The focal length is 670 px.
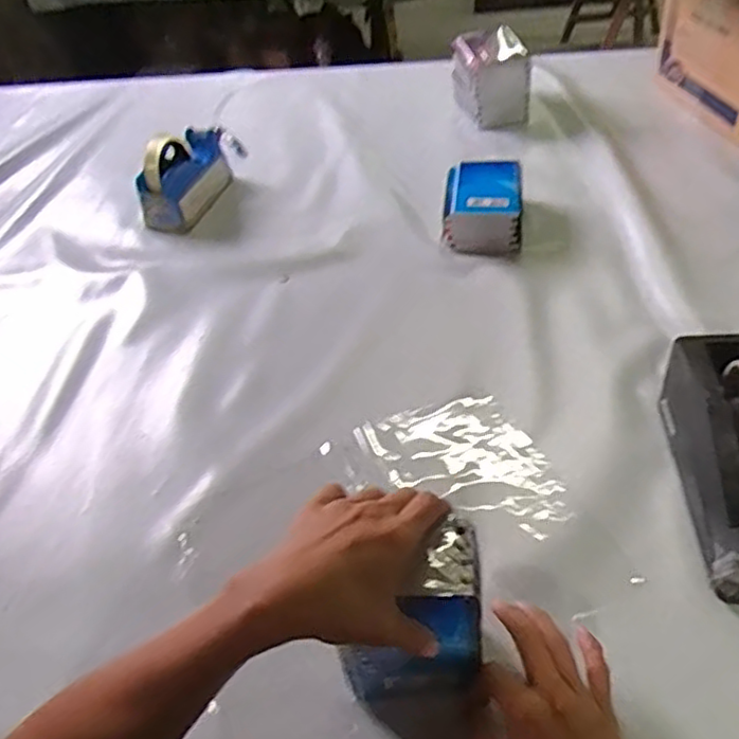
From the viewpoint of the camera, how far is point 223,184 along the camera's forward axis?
1.013 metres

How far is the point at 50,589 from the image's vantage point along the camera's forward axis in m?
0.576

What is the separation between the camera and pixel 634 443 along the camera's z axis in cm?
60.4

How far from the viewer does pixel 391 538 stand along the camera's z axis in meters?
0.382

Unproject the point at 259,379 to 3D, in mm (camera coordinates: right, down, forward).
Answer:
(-116, 10, 716)

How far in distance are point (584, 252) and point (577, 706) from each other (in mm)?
556

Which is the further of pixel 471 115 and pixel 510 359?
pixel 471 115

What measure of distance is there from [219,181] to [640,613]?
0.812 metres

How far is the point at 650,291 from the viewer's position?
73.2 centimetres

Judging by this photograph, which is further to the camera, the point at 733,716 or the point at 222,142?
the point at 222,142

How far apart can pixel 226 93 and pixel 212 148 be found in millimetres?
325

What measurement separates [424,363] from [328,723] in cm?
36.0

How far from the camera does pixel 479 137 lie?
1073mm

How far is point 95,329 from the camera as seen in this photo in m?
0.806

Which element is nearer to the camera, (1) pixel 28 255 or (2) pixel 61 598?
(2) pixel 61 598

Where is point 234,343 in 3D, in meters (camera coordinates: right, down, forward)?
(-0.152, -0.030, 0.764)

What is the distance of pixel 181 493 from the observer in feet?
2.046

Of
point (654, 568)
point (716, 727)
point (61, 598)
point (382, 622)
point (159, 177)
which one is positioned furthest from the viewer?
point (159, 177)

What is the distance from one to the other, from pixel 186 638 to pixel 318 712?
161mm

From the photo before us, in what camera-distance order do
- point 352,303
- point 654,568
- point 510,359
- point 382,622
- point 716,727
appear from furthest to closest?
point 352,303
point 510,359
point 654,568
point 716,727
point 382,622

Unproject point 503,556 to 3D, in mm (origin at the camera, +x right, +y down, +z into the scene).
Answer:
(106, 147, 528)

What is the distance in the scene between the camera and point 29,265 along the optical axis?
0.953 m

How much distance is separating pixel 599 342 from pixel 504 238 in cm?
19.4
